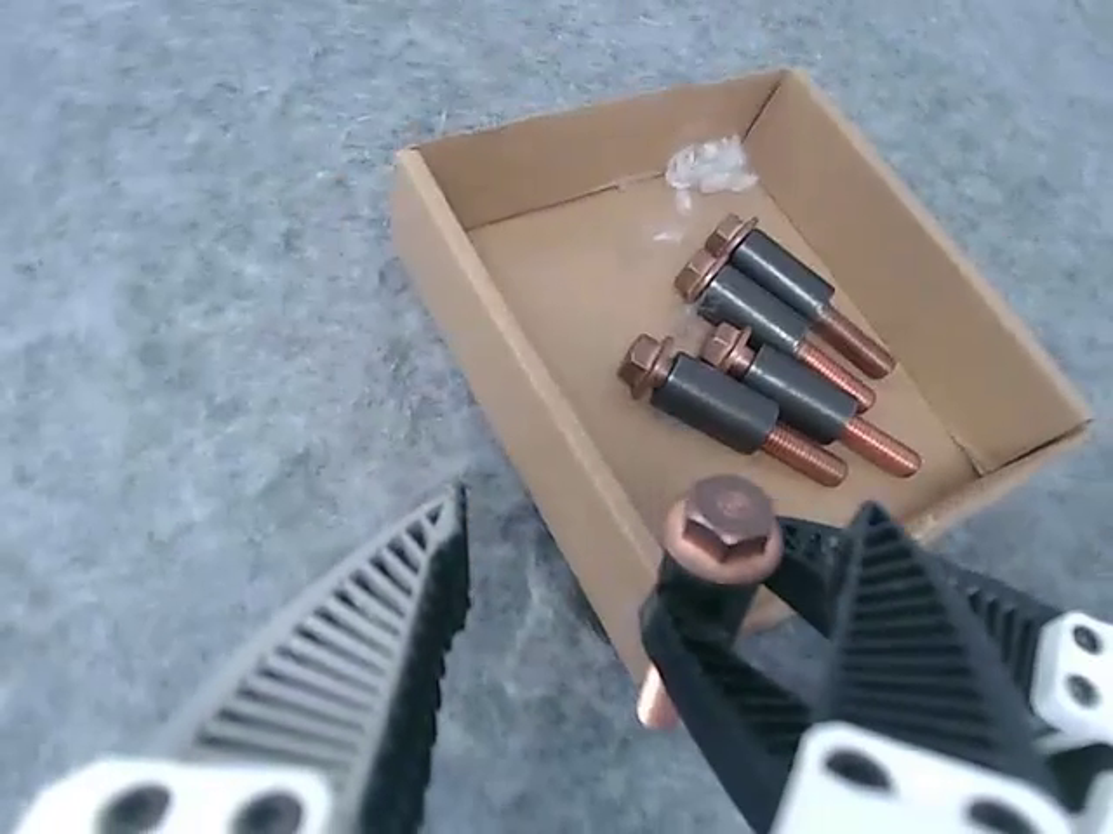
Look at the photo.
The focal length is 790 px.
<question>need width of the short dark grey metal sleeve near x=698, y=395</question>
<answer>1.6 cm.</answer>
